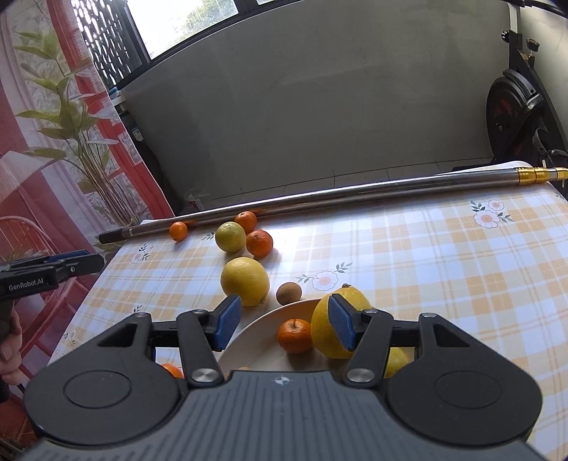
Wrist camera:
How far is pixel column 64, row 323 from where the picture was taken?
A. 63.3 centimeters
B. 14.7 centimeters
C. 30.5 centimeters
A
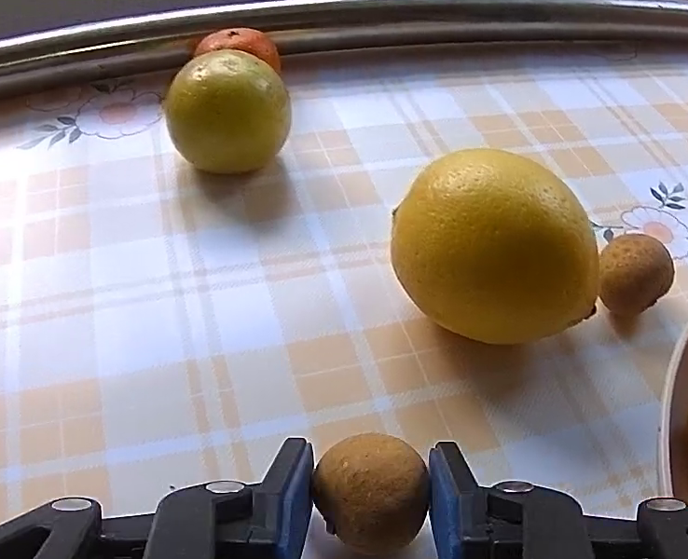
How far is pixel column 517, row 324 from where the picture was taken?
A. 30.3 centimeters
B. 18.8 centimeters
B
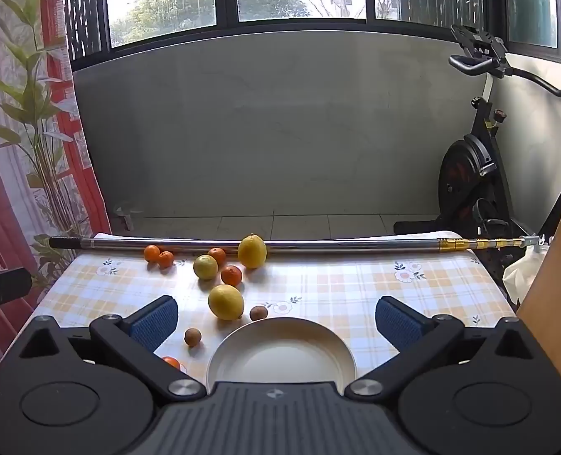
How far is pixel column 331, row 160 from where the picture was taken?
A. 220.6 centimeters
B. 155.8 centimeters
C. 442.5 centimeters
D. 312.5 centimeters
B
